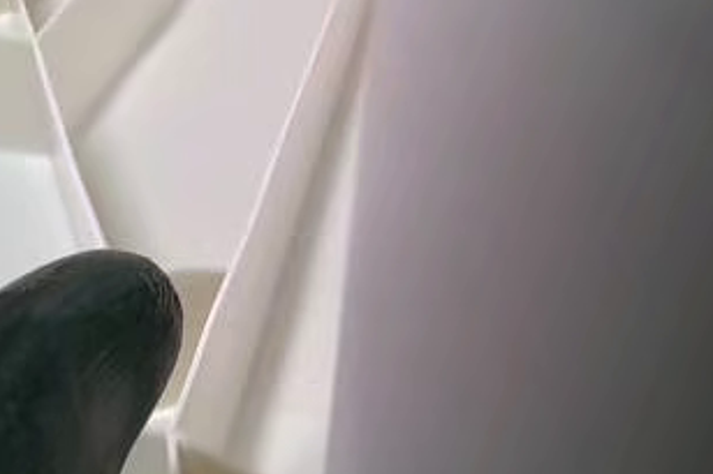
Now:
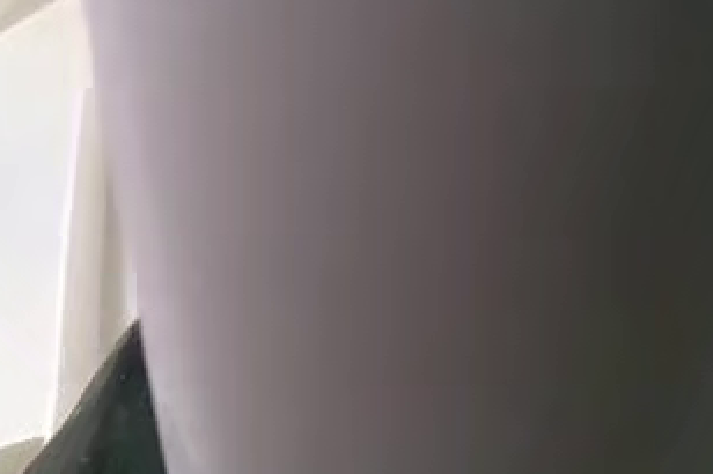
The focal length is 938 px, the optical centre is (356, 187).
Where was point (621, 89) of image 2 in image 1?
out of view
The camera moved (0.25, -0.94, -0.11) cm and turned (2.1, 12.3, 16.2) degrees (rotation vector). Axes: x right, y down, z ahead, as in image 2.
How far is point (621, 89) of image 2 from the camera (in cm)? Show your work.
Match in image 1: out of view, so can't triangulate
Estimated depth ≈ 4.5 cm
